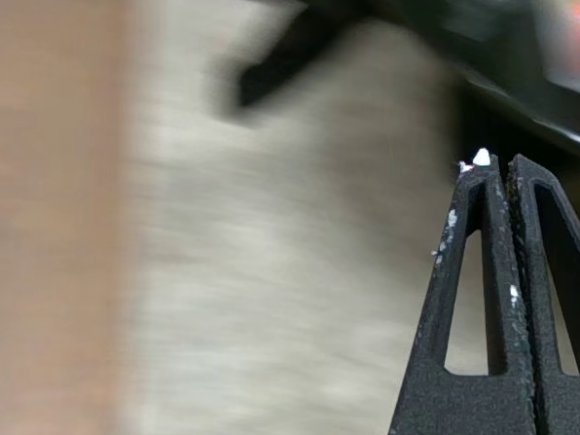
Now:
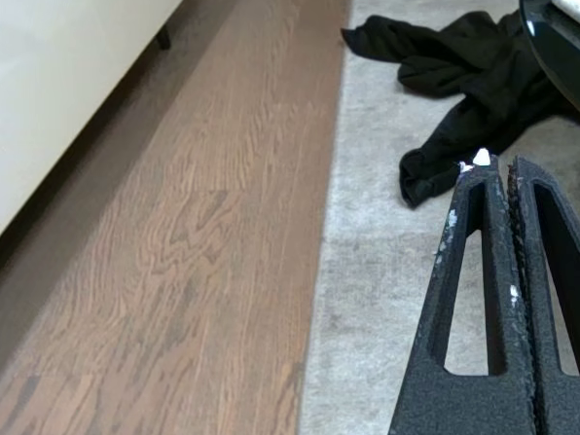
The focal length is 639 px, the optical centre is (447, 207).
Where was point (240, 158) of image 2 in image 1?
[19, 64]
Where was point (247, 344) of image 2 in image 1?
[54, 283]
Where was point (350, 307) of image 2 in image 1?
[175, 234]
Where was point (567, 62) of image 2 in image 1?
out of view
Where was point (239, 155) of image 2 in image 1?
[17, 61]
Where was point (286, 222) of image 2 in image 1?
[87, 141]
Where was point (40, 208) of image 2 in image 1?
out of view
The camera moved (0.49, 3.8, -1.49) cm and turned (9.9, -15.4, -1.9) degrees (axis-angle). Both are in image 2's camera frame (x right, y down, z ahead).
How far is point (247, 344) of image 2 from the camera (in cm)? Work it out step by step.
Match in image 1: (54, 283)
Lens distortion: small
Corrected for the turn = (54, 283) rotated by (-9.9, 15.4, 1.9) degrees = (250, 374)
Disparity in y = 374 − 344 = 30 px
Pixels from centre = 374 − 207 = 167 px
Depth = (focal length × move down − pixels from centre × move ahead) ÷ disparity = (639 × 3.8 − 167 × (-1.49)) ÷ 30 = (2428.2 − (-248.83)) ÷ 30 = 2677.03 ÷ 30 = 89.2 cm
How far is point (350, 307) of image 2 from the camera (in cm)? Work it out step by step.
Match in image 1: (175, 234)
Lens distortion: small
Corrected for the turn = (175, 234) rotated by (-9.9, 15.4, 1.9) degrees = (356, 335)
Disparity in y = 335 − 307 = 28 px
Pixels from centre = 335 − 207 = 128 px
Depth = (focal length × move down − pixels from centre × move ahead) ÷ disparity = (639 × 3.8 − 128 × (-1.49)) ÷ 28 = (2428.2 − (-190.72)) ÷ 28 = 2618.92 ÷ 28 = 93.5 cm
